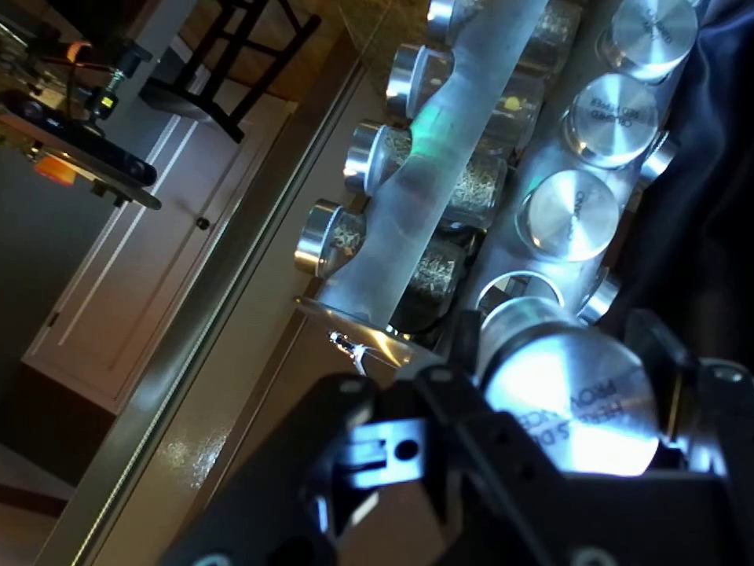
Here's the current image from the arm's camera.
Poking the spice jar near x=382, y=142 so it drifts away from the shiny lid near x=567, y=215: right or left side, as the camera sees it?
right

From which side of the photo should a sideways-moving cover start so that the shiny lid stays visible longer than the spice jar, right or left?
left

